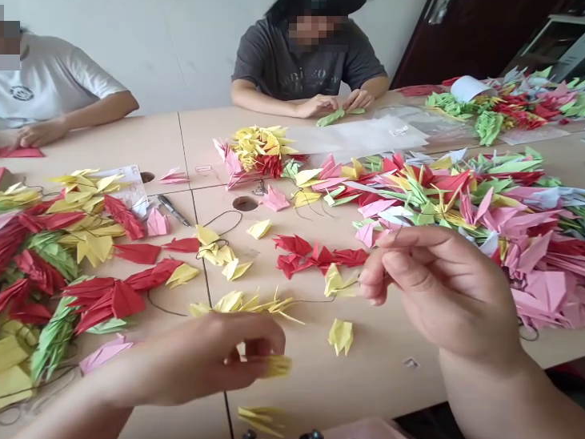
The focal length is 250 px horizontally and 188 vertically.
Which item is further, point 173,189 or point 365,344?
point 173,189

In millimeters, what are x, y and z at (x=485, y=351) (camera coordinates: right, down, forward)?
(107, 98, 161)

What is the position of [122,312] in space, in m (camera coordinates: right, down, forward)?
(-0.220, 0.158, 0.311)

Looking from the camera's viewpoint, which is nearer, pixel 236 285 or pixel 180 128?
pixel 236 285

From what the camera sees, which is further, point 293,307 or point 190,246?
point 190,246

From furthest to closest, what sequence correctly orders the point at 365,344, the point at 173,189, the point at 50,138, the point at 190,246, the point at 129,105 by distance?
the point at 129,105 > the point at 50,138 > the point at 173,189 > the point at 190,246 > the point at 365,344

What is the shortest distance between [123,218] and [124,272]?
126mm

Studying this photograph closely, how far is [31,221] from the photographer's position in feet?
1.184

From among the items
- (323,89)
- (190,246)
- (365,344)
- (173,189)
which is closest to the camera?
(365,344)

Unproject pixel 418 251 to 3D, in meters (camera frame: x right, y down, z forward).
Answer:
(0.082, 0.028, 0.178)

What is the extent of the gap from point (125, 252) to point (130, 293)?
0.366ft

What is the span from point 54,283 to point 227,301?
25.9 cm

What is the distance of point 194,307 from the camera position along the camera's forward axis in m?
0.335

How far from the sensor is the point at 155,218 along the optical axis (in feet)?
1.421

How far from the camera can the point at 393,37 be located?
1847 mm

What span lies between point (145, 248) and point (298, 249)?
255 mm

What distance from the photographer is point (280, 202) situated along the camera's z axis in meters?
0.495

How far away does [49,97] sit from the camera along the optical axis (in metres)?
0.652

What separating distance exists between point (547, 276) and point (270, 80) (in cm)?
102.3

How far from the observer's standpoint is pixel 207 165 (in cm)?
58.8

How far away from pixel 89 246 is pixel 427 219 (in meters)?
0.559

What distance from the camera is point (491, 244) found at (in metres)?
0.396

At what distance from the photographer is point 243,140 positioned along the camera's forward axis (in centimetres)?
59.9
